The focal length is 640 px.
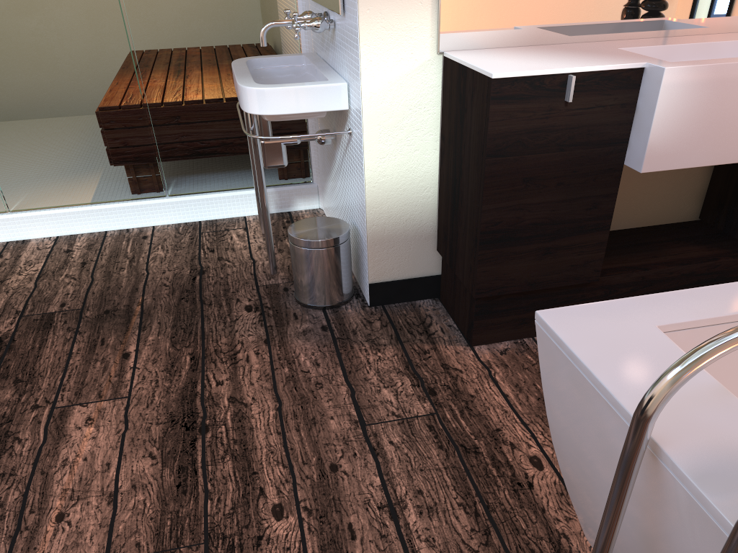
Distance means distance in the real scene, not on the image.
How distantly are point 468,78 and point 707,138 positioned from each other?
0.65m

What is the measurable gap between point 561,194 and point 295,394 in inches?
37.5

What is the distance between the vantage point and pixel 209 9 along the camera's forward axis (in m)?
2.61

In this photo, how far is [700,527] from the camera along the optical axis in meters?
0.68

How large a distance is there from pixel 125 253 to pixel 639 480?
2431 millimetres

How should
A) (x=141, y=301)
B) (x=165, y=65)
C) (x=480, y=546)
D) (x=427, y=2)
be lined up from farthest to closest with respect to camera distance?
(x=165, y=65)
(x=141, y=301)
(x=427, y=2)
(x=480, y=546)

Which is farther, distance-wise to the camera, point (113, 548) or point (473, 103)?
point (473, 103)

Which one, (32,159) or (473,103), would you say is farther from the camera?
(32,159)

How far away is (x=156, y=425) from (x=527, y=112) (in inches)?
51.3

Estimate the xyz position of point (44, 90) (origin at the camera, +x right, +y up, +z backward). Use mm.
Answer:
(-1332, 869, -2621)

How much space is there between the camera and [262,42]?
218cm

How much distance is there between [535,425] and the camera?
174cm

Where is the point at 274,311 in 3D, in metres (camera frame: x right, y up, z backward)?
(-0.34, -0.03, -2.29)

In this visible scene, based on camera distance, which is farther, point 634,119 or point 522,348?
point 522,348

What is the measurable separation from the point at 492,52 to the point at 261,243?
4.46 ft

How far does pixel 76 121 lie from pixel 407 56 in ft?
5.25

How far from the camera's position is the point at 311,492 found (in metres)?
1.56

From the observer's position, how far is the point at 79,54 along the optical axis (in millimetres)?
2585

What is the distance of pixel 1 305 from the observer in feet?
7.80

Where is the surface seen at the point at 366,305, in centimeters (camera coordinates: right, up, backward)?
(-1, -1, -231)

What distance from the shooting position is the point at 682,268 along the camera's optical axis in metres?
2.07

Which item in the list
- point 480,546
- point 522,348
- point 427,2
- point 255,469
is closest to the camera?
point 480,546

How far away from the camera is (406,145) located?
200 centimetres
